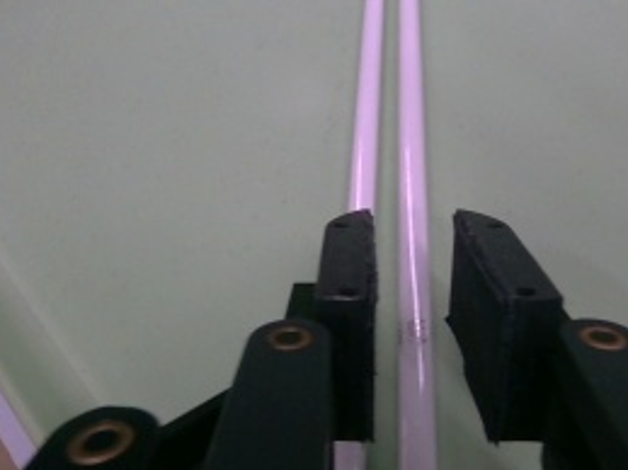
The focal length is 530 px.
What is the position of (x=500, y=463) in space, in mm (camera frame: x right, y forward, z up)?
(32, 88, -39)

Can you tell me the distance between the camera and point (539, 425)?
7.3cm

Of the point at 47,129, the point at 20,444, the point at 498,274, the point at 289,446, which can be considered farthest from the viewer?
the point at 47,129

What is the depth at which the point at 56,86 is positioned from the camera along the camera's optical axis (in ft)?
0.559

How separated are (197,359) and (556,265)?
8.7cm

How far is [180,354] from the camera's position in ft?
0.423

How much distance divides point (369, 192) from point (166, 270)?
0.056 m

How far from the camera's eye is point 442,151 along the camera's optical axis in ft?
0.447

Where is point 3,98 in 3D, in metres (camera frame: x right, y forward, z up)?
(-0.095, 0.172, 0.043)

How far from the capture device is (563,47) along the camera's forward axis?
143 millimetres

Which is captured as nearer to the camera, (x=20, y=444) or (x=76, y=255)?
(x=20, y=444)

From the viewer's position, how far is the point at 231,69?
0.161 m

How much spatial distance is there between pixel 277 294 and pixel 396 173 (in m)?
0.042

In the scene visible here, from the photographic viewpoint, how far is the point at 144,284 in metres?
0.138

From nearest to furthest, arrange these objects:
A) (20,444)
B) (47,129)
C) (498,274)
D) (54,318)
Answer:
(498,274) → (20,444) → (54,318) → (47,129)

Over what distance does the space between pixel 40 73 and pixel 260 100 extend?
0.244ft

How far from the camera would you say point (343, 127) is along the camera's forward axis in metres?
0.145

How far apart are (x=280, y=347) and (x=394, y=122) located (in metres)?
0.091

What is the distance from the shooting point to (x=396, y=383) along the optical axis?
0.096 meters

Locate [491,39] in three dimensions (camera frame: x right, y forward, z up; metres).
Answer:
(0.052, 0.148, 0.057)

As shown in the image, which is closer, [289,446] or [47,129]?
[289,446]

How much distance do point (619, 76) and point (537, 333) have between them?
4.02 inches
